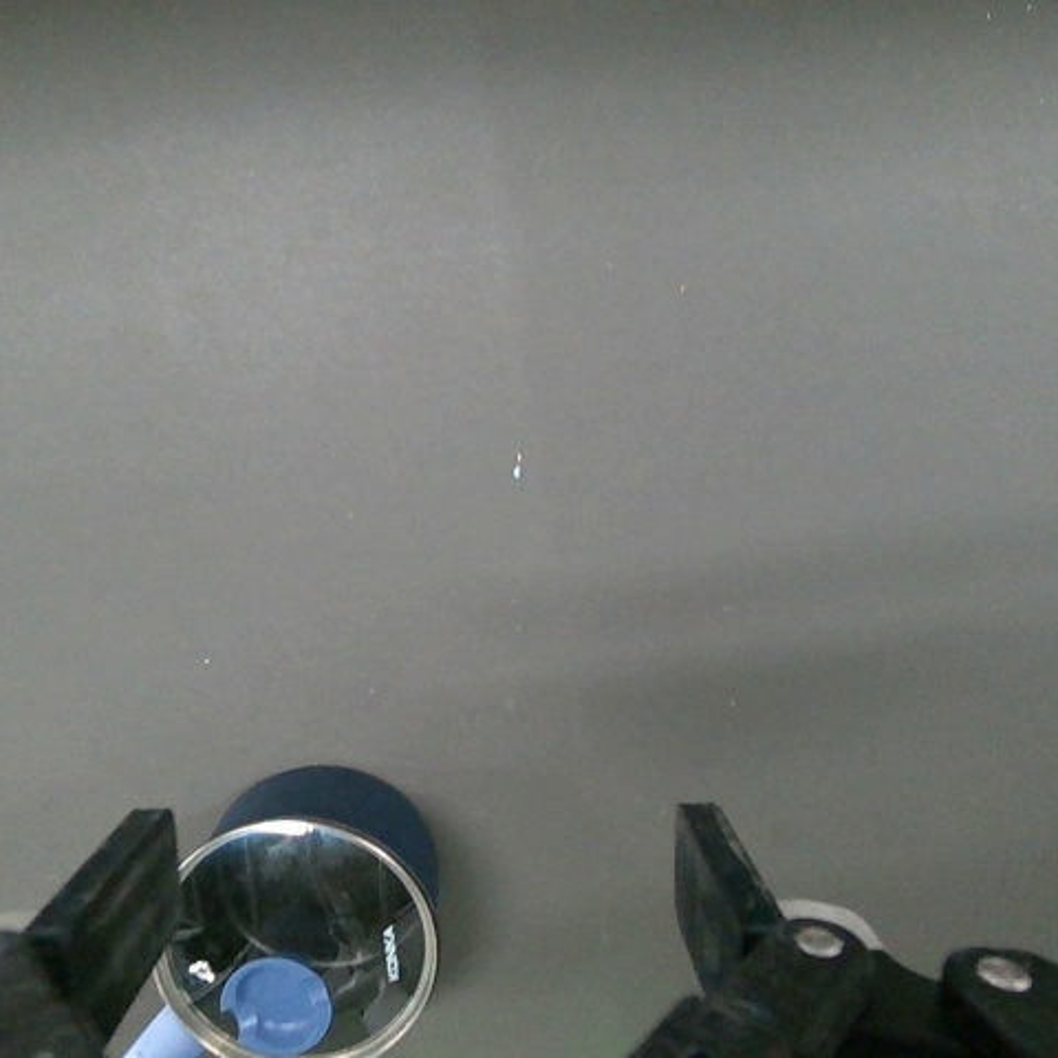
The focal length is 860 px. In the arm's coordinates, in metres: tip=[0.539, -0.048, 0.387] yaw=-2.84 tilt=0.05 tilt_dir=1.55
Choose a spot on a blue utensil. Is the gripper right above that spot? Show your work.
Blue utensil: at (276, 1003)
Where the gripper would land: (478, 550)
Gap right in the image ≈ -0.112 m
Gap up in the image ≈ -0.230 m
Image right, in the arm's axes = (cos(yaw), sin(yaw)) = (cos(-2.84), sin(-2.84)) = (-0.955, -0.297)
Image up, in the arm's axes = (-sin(yaw), cos(yaw)) = (0.297, -0.955)
Move = gap right × image right + gap up × image up = -0.112 × (-0.955, -0.297) + (-0.230) × (0.297, -0.955) = (0.039, 0.253) m
Target = tip + move = (0.539, -0.048) + (0.039, 0.253) = (0.578, 0.205) m
Distance to move = √(0.039² + 0.253²) = 0.256 m
Lined up (within 0.02 m)? 0.256 ≥ 0.02, so no
